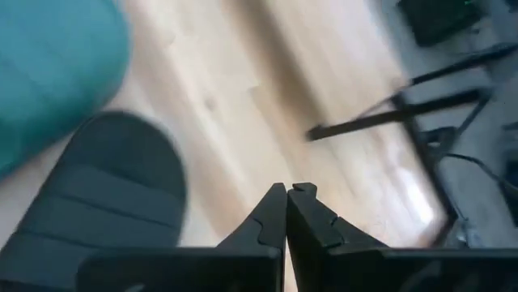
TCP approach distance the black slide near (108, 205) - 5.0 centimetres
the teal slide near (65, 39) from gripper fingertips - 17.6 centimetres
the black slide near (108, 205) in-plane end effector correction - left by 10.8 centimetres / down by 3.9 centimetres
